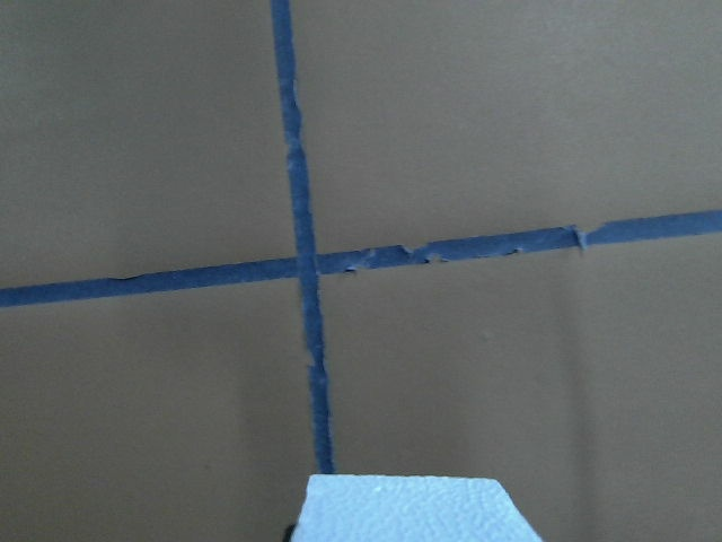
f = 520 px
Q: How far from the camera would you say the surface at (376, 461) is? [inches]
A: around 9.3 inches
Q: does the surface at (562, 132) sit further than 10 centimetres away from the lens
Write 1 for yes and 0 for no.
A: 1
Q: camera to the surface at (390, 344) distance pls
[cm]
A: around 23.8 centimetres
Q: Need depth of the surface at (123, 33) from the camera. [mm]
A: around 269 millimetres
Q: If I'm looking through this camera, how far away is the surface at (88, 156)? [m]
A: around 0.267 metres
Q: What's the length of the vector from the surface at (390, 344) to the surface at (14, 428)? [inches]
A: around 7.7 inches
